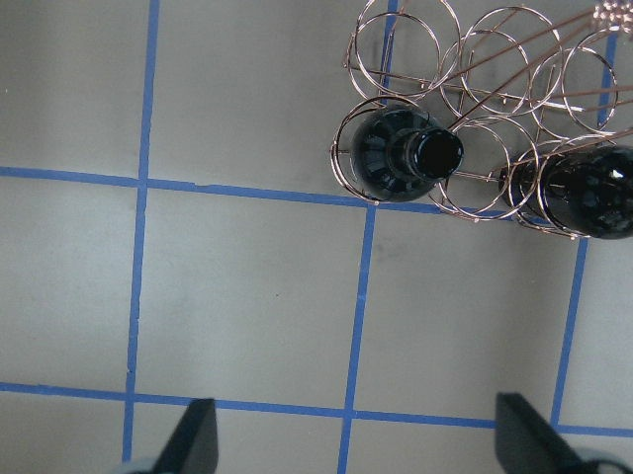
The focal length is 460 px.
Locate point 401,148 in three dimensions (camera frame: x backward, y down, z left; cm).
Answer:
(-27.8, -5.2, -4.8)

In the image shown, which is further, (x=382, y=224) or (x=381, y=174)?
(x=382, y=224)

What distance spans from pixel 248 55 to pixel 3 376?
0.441 m

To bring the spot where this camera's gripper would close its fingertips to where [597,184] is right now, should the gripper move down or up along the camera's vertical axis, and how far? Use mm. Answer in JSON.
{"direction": "up", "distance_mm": 96}

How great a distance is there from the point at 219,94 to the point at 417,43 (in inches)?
8.41

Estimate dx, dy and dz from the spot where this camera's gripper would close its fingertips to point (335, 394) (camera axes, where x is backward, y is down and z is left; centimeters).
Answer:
(-35.4, 12.1, -0.4)

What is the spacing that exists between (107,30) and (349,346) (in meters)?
0.419

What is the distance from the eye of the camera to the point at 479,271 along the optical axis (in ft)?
1.650

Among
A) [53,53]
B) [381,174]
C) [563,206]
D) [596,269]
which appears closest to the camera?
[381,174]

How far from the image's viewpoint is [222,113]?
18.80 inches

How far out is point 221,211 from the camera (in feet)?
1.603

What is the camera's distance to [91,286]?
0.493m

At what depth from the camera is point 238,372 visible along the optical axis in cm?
50.8

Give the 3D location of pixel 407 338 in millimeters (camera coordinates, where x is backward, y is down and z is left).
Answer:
(-509, 116, -95)

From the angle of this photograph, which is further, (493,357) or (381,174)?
(493,357)

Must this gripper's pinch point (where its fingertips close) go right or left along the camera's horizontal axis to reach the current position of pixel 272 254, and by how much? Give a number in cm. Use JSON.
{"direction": "left", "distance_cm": 6.5}

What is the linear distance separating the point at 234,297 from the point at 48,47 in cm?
32.1

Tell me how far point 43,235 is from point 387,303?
1.238 ft

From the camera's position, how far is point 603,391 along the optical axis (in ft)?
1.714

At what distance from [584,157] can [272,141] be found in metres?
0.288

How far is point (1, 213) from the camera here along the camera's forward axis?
1.582 ft

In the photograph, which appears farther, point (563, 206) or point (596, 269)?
point (596, 269)

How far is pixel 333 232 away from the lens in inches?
19.45

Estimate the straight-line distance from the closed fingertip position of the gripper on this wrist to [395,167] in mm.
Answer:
173

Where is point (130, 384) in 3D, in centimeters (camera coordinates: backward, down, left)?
(-50.6, 16.7, 21.3)

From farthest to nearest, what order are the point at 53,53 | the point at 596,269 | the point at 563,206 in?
1. the point at 596,269
2. the point at 53,53
3. the point at 563,206

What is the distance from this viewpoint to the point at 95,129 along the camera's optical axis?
0.476 metres
